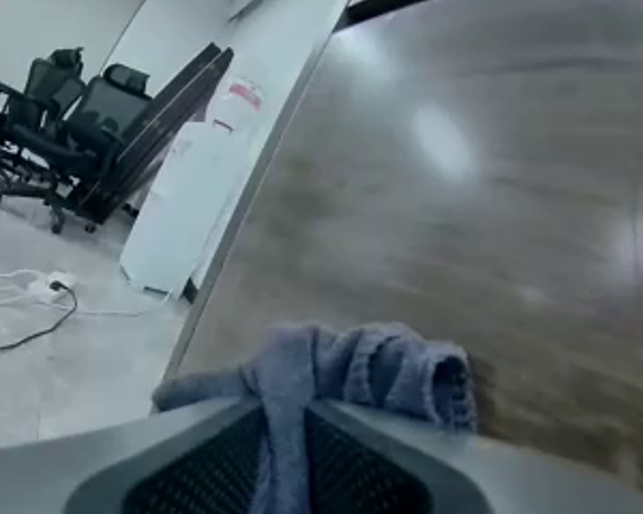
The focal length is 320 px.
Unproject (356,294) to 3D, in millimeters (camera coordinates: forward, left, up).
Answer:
(127, -14, -15)

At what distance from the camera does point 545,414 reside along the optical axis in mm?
71

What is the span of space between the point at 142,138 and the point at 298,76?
2.299 metres

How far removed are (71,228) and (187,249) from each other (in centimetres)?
87.6

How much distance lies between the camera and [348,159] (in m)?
0.155

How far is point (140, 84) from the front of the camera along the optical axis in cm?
175.2

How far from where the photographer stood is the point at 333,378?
10.6 centimetres

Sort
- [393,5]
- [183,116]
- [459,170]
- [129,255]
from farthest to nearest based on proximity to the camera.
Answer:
[183,116] → [129,255] → [393,5] → [459,170]

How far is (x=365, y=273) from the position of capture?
4.98 inches

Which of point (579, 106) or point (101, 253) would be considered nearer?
point (579, 106)

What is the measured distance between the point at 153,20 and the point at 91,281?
3135mm

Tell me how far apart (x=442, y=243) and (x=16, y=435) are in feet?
2.223

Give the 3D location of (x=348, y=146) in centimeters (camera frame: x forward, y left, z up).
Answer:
(15.7, -1.4, 5.6)

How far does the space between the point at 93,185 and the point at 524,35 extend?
2.467 m

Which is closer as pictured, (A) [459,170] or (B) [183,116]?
(A) [459,170]

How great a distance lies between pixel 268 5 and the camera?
2.458 m

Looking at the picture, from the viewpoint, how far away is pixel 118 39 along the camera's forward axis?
254.2 centimetres

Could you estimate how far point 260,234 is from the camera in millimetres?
187

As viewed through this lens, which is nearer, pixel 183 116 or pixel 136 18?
pixel 183 116

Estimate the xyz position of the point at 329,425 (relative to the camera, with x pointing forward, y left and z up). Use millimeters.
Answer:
(93, -3, -51)

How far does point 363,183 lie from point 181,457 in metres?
0.123

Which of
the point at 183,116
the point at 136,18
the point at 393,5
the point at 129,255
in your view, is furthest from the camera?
the point at 136,18

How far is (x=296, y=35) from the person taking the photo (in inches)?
66.72
